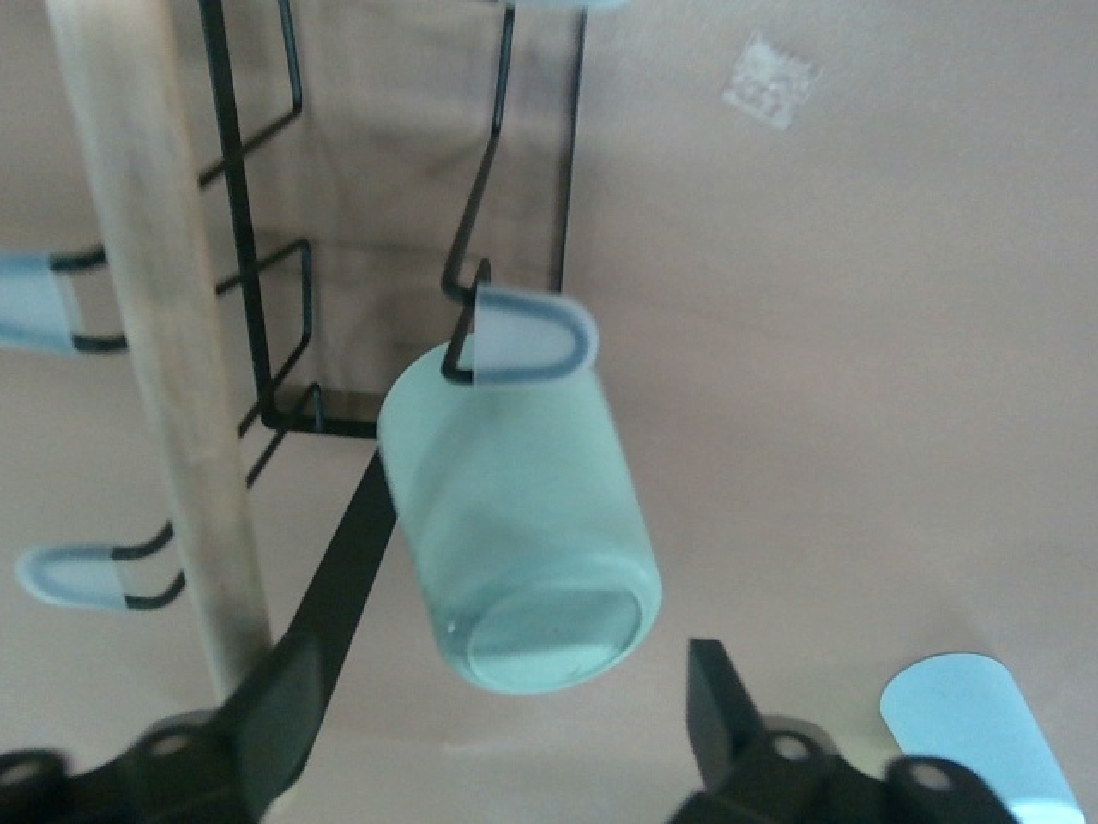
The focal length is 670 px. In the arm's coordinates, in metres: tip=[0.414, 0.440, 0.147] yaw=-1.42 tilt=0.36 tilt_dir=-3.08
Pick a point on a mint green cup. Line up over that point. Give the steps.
Mint green cup: at (520, 519)
Spot straight below the gripper: (512, 629)
Offset right in the picture ≈ 0.003 m
Offset up in the picture ≈ 0.025 m
Picture right, in the arm's axes = (cos(yaw), sin(yaw)) = (cos(-1.42), sin(-1.42)) = (0.150, -0.989)
Picture up, in the arm's axes = (-sin(yaw), cos(yaw)) = (0.989, 0.150)
Move = offset right · picture right + offset up · picture up = 0.003 · (0.150, -0.989) + 0.025 · (0.989, 0.150) = (0.025, 0.001) m
New position = tip + move = (0.414, 0.440) + (0.025, 0.001) = (0.439, 0.441) m
Length of the move = √(0.025² + 0.001²) = 0.025 m
Lined up before moving (within 0.02 m)? 0.025 ≥ 0.02, so no
